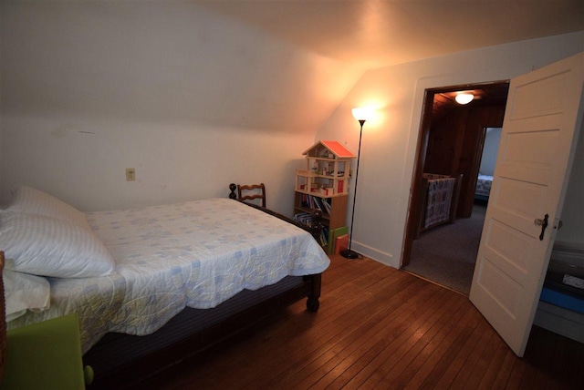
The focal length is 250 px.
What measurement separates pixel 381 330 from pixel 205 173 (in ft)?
7.81

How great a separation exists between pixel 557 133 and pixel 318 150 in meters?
2.30

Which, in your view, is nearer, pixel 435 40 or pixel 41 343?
pixel 41 343

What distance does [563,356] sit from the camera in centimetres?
179

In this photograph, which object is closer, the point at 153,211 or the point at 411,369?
the point at 411,369

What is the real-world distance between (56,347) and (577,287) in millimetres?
3004

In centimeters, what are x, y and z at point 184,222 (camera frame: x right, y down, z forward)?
(-88, 23, 208)

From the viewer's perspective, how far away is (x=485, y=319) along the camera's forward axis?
2.15m

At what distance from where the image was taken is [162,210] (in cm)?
237

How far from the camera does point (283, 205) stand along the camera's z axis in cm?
381

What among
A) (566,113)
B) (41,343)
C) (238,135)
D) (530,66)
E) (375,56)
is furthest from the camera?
(238,135)

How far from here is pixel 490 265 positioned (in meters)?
2.16

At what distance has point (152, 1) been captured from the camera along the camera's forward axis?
5.57 ft

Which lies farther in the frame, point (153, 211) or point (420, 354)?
point (153, 211)

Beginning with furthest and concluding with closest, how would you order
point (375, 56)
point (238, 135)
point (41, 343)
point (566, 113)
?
point (238, 135)
point (375, 56)
point (566, 113)
point (41, 343)

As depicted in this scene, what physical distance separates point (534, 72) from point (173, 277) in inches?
109

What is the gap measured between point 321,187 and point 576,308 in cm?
254

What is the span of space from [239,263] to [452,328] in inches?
70.9

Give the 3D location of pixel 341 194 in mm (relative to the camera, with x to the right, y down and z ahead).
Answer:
(649, -6, 3297)

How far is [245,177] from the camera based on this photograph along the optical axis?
10.9ft

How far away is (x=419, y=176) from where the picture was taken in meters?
2.88

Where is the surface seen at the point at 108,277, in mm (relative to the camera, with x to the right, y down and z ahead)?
(-868, 390, 1193)

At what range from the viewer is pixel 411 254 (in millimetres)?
3348
